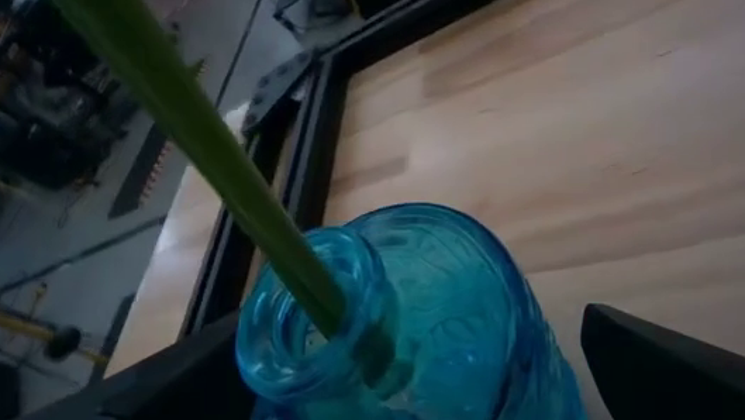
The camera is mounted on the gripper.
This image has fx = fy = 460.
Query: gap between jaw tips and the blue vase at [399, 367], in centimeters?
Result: 2.6 centimeters
